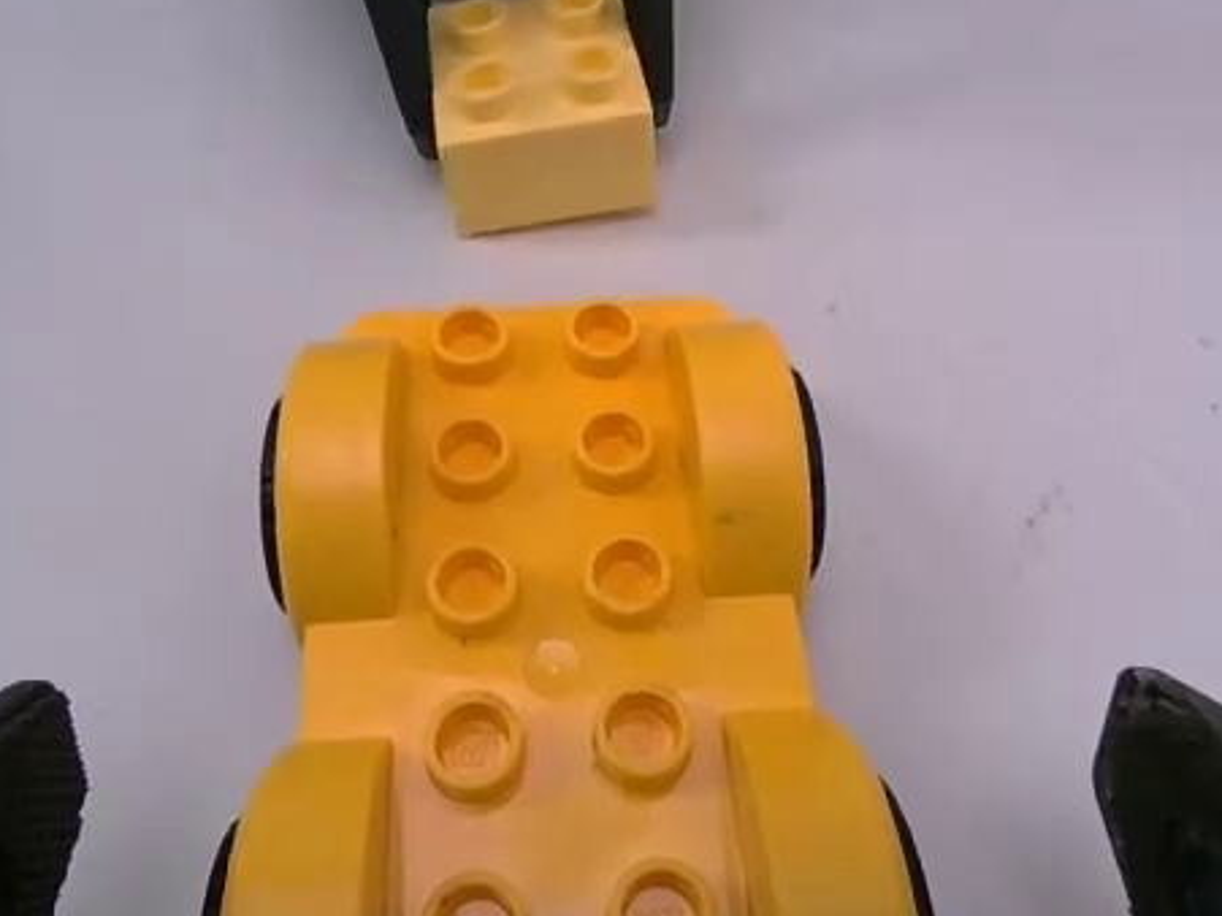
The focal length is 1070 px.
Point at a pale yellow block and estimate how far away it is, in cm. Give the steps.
Location: (548, 174)
Edge pixels: (435, 121), (646, 91)
Span in the image = √((646 − 435)² + (121 − 91)²) = 213 px
Physical span ≈ 3.2 cm
Depth = focal length × physical span / span in the image = 1070 × 3.2 / 213 = 16.1 cm
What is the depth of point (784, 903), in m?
0.08
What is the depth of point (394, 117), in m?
0.19
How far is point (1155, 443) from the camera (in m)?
0.15
